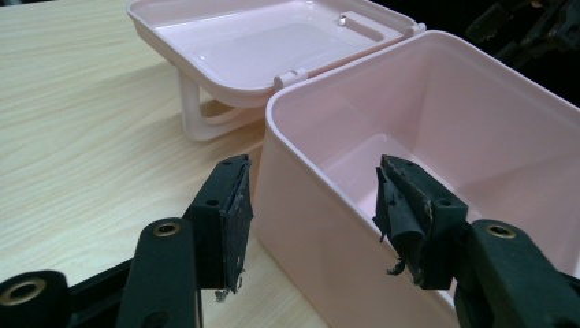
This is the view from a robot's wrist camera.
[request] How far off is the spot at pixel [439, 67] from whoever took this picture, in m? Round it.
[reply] 0.27 metres
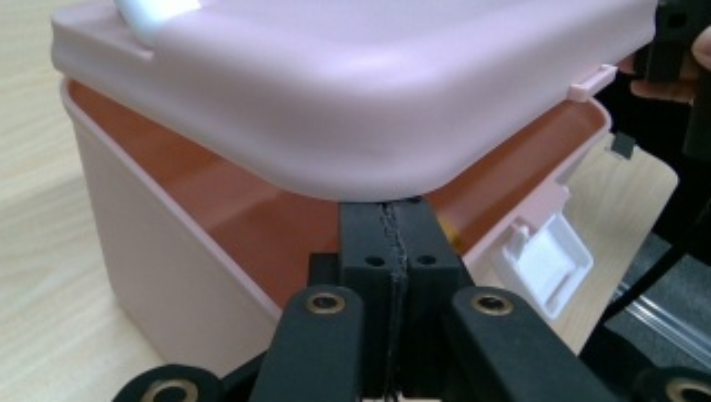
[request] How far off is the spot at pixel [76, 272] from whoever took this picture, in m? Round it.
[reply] 0.26 metres
